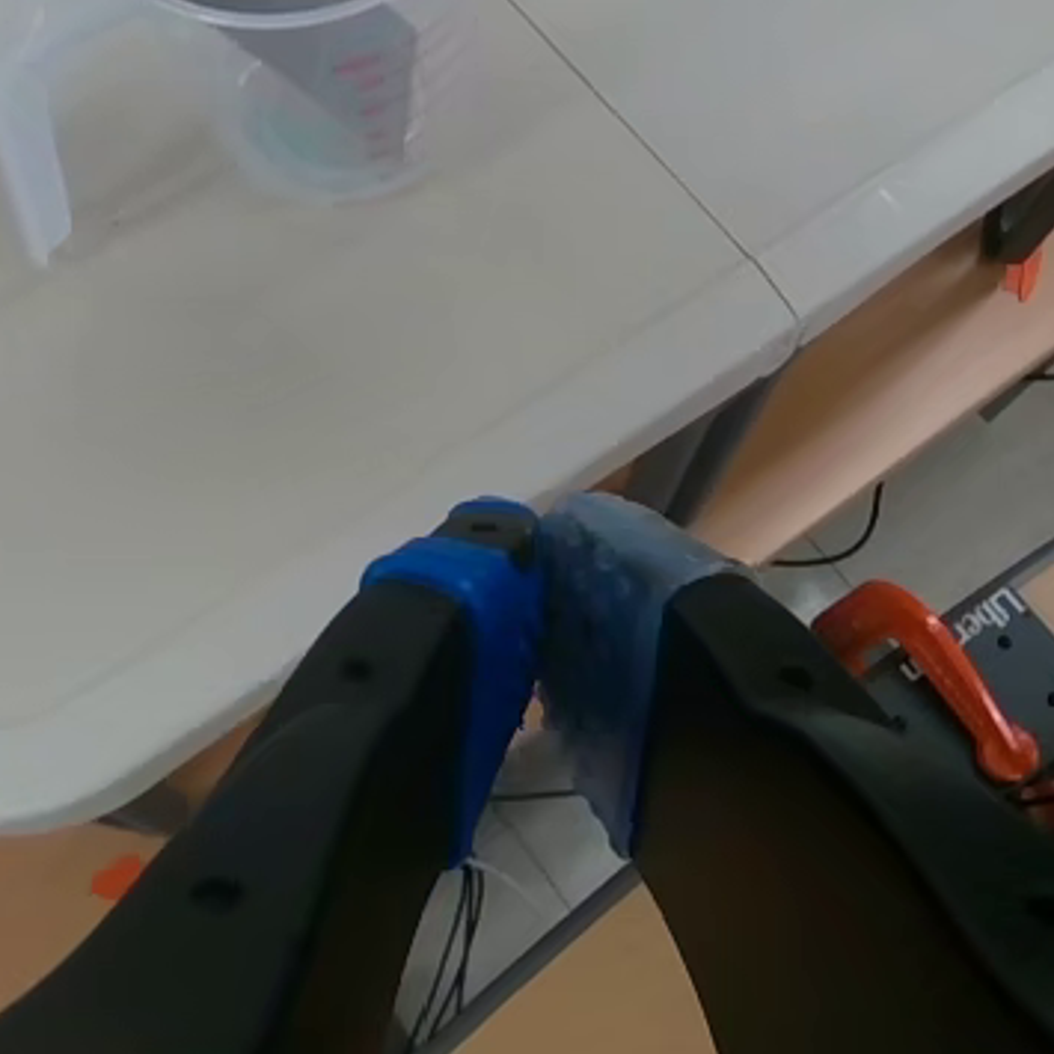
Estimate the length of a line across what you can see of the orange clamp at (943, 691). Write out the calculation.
Actual size ≈ 10.6 cm
Edge pixels: (846, 594), (1029, 777)
Size in pixels = √((1029 - 846)² + (777 - 594)²) = 259 px
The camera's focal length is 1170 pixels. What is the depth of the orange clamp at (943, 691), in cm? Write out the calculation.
Distance = focal length × actual size / size in pixels = 1170 × 10.6 / 259 = 47.9 cm
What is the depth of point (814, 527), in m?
0.546
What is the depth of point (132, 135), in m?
0.344
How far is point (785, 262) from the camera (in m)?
0.327
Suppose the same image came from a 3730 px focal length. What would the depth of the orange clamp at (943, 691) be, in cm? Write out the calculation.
Distance = focal length × actual size / size in pixels = 3730 × 10.6 / 259 = 152.7 cm
